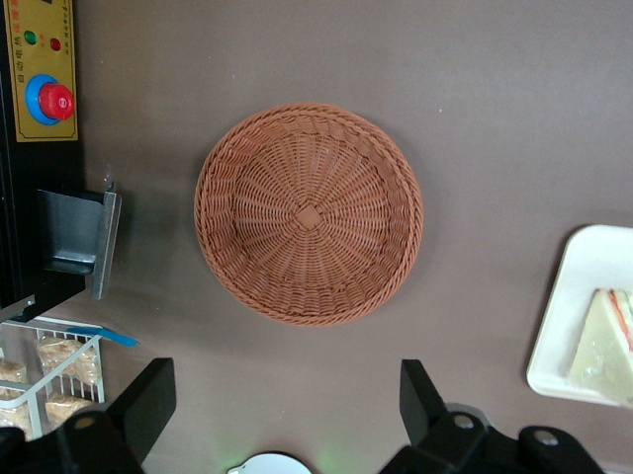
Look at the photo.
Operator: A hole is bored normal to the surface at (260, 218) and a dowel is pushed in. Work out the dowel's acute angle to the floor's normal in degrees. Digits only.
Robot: 2
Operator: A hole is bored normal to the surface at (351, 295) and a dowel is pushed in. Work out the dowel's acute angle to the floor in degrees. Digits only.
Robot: 30
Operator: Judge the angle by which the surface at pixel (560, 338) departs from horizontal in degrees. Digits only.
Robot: 1
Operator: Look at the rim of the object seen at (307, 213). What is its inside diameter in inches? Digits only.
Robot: 11
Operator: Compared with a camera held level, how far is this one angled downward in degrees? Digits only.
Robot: 71
